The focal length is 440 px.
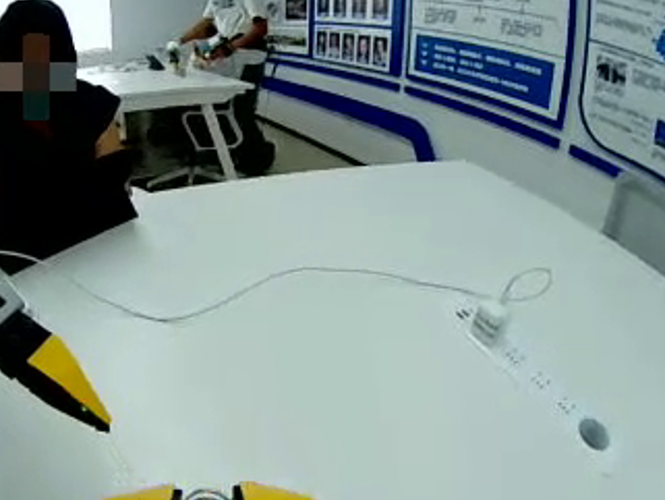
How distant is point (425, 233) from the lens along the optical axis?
2.253 ft

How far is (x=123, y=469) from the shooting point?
0.259m

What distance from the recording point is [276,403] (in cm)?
34.6

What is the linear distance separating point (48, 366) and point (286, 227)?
50.2cm

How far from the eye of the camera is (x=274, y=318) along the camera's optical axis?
1.471 ft

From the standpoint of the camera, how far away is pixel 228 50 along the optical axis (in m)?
2.290

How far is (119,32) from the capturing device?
11.880 ft

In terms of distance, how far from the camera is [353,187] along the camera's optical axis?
32.58 inches

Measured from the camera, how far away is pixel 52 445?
10.20 inches

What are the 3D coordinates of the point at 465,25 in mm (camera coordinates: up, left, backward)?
(1279, -851, -2246)

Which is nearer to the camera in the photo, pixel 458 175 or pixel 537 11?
pixel 458 175

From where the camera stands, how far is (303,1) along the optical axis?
3.455m

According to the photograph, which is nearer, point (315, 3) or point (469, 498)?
point (469, 498)

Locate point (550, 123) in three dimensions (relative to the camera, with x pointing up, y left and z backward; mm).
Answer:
(640, -1157, -1994)

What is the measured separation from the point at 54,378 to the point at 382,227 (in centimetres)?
57.6

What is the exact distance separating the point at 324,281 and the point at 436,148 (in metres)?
2.411

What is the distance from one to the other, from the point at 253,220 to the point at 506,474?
489 mm

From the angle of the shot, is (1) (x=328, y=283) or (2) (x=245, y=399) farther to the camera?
(1) (x=328, y=283)

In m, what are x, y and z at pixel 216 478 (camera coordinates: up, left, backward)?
(-0.162, 0.075, -0.271)

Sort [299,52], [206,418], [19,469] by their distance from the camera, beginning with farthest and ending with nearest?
1. [299,52]
2. [206,418]
3. [19,469]

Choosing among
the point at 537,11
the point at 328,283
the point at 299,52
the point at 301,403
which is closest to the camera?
the point at 301,403

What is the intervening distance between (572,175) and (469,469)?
206.2cm

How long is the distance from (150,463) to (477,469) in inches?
10.13
